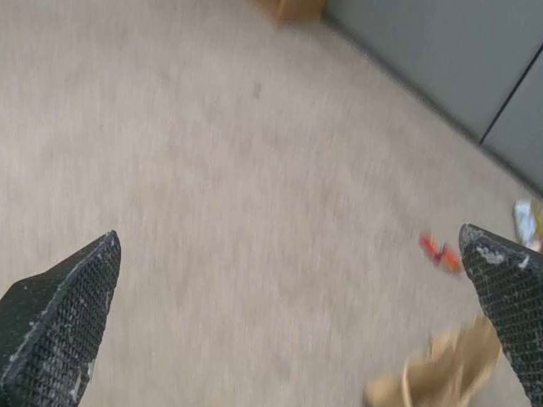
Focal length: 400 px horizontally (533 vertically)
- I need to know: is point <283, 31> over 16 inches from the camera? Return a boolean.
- true
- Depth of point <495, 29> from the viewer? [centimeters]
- Maybe 108.0 centimeters.
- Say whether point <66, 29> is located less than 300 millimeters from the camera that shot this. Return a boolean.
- false
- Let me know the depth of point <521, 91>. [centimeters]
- Around 108.6 centimeters.
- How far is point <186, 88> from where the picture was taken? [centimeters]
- It's 61.9 centimeters away.
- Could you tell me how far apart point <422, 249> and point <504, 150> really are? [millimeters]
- Estimated: 677 millimeters.
